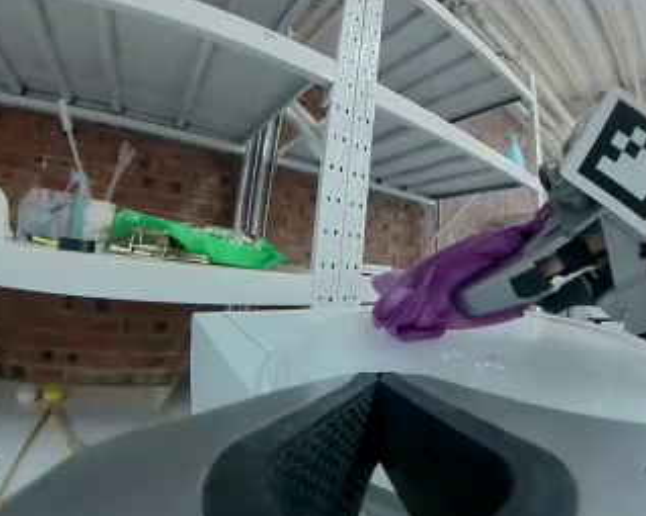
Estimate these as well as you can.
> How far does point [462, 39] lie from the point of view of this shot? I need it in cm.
81.1
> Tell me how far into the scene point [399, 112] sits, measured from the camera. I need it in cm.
64.3
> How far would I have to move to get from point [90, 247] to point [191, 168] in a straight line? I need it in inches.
27.2
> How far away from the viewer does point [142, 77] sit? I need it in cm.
64.9
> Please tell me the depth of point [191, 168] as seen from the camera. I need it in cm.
103.6
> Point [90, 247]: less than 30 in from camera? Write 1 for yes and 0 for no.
1
